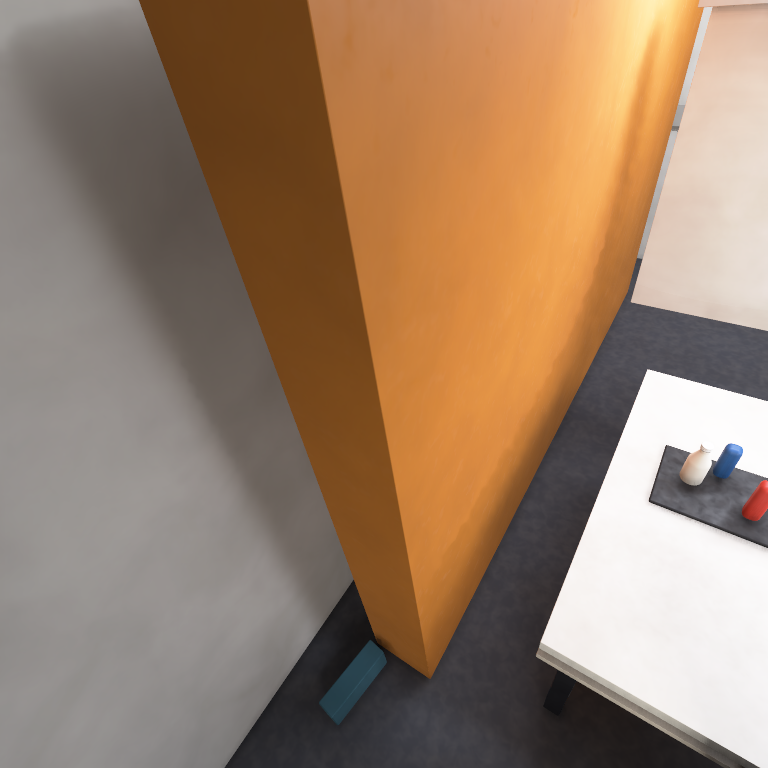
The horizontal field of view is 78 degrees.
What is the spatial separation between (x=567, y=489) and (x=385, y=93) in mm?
2364

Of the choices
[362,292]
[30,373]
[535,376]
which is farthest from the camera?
[535,376]

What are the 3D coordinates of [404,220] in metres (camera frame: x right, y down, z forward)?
(0.031, -0.251, 0.727)

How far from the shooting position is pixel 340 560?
6.993 ft

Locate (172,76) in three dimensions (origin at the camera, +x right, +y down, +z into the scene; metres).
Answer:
(-0.279, -0.406, 0.626)

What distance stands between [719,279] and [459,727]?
216.7 cm

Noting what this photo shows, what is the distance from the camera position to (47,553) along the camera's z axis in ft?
3.191

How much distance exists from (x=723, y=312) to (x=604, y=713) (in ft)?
5.825

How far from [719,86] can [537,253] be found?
3.524ft

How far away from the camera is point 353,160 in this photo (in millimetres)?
588

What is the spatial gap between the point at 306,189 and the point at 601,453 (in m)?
2.534

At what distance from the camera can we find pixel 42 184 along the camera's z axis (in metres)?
0.772

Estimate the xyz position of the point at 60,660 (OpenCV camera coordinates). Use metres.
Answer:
(-0.735, 0.628, 1.077)

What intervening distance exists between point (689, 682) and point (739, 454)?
72.4 centimetres

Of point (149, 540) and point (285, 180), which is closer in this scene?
point (285, 180)

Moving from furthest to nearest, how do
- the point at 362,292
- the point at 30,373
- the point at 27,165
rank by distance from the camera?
the point at 30,373
the point at 27,165
the point at 362,292

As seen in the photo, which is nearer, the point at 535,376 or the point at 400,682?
the point at 535,376

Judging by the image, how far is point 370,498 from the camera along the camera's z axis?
113.7 centimetres

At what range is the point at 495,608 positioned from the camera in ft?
7.035

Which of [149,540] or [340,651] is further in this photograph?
[340,651]

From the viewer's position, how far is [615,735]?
1.768 meters

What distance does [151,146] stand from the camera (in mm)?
896

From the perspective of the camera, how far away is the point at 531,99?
98.9 cm
